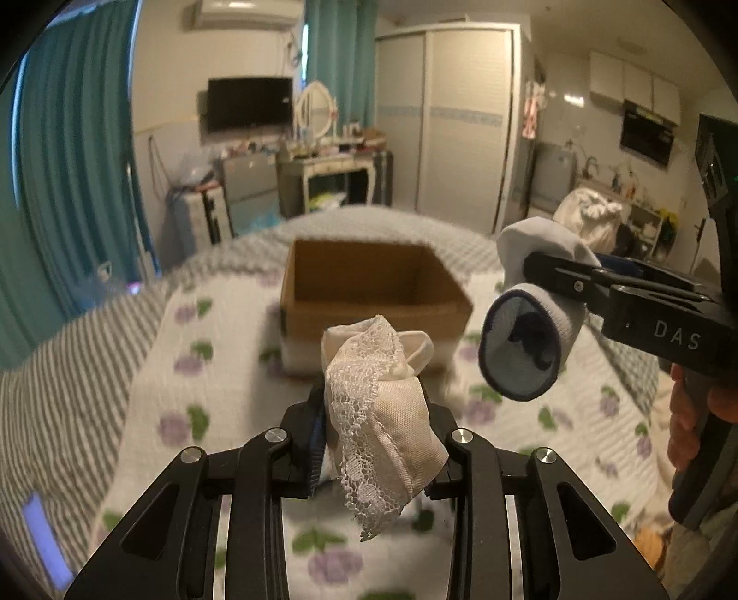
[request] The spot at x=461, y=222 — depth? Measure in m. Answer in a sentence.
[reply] It's roughly 2.43 m from the lens.
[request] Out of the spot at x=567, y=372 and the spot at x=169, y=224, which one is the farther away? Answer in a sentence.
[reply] That's the spot at x=169, y=224.
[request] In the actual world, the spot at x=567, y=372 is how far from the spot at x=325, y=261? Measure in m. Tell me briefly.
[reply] Around 0.43 m.
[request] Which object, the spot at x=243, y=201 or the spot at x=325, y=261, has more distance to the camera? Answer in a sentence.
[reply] I think the spot at x=243, y=201.
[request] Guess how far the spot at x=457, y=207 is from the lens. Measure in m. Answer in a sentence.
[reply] Its depth is about 2.39 m.
